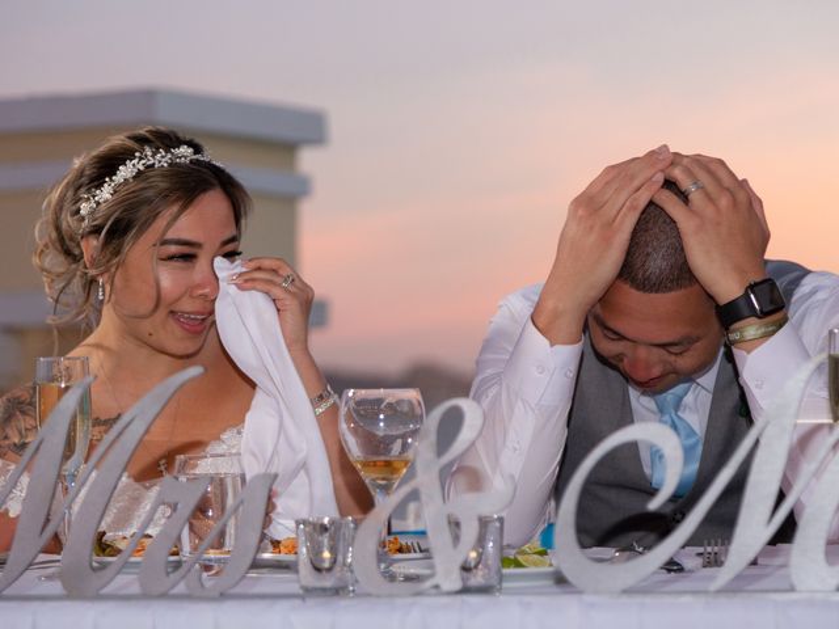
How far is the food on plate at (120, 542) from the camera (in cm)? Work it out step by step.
Edges: (95, 544), (179, 544)
Real size ≈ 10.2 cm
Size in the image = 179 − 95 = 84 px
Focal length ≈ 1980 px
Distance from the camera = focal length × real size ÷ size in the image = 1980 × 10.2 ÷ 84 = 240.4 cm
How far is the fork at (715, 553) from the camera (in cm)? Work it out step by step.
Edges: (715, 538), (715, 567)
Real size ≈ 3.3 cm
Size in the image = 567 − 538 = 29 px
Distance from the camera = focal length × real size ÷ size in the image = 1980 × 3.3 ÷ 29 = 225.3 cm
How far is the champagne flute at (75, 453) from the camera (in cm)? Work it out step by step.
Edges: (56, 356), (64, 544)
Real size ≈ 22.3 cm
Size in the image = √((64 − 56)² + (544 − 356)²) = 188 px
Distance from the camera = focal length × real size ÷ size in the image = 1980 × 22.3 ÷ 188 = 234.9 cm
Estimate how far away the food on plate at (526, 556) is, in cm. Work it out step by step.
Edges: (502, 557), (549, 556)
Real size ≈ 5.1 cm
Size in the image = √((549 − 502)² + (557 − 556)²) = 47 px
Distance from the camera = focal length × real size ÷ size in the image = 1980 × 5.1 ÷ 47 = 214.9 cm
